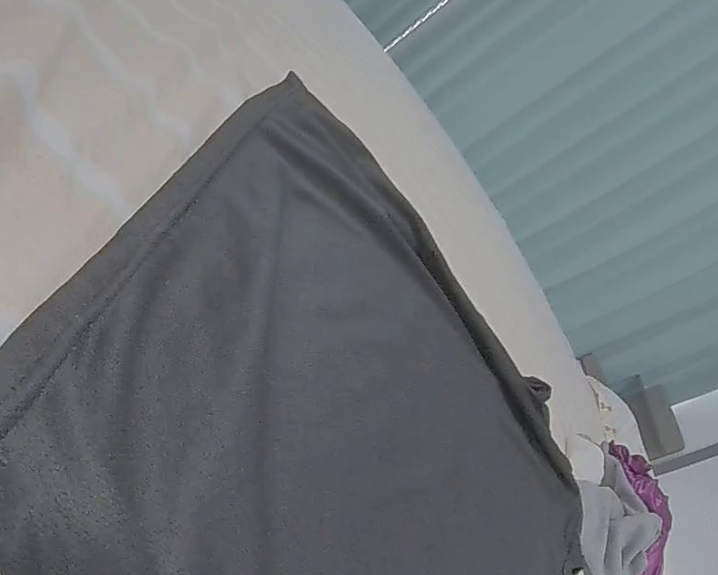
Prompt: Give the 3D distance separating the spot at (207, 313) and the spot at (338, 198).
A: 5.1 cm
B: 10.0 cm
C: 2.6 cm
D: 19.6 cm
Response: D

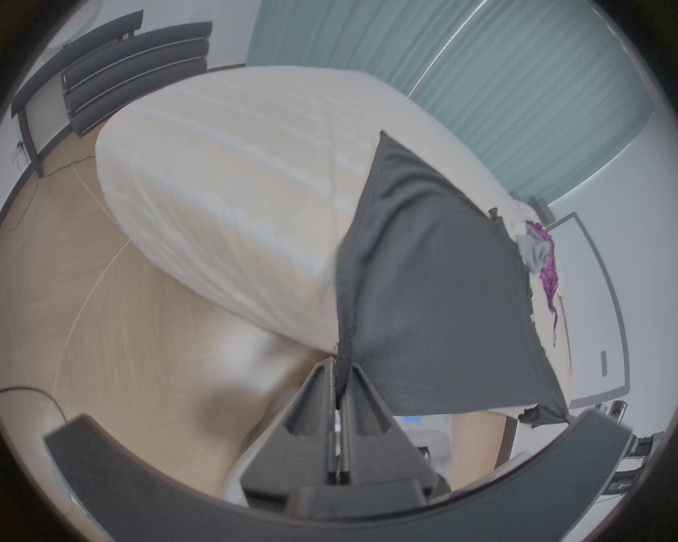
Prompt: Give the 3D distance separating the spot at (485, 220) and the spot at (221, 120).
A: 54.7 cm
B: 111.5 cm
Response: A

